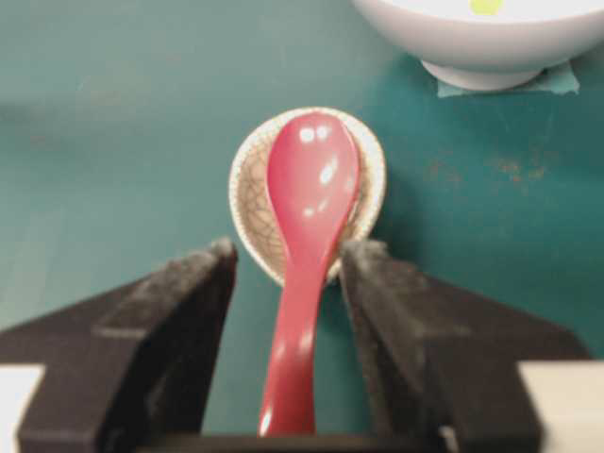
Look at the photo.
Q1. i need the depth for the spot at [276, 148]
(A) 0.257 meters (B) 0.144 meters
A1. A

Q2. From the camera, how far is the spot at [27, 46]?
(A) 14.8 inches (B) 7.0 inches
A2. A

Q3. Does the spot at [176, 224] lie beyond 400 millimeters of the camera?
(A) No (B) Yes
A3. A

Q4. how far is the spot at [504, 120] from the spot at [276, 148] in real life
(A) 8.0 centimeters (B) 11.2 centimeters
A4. B

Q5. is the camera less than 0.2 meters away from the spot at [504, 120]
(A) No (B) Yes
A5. A

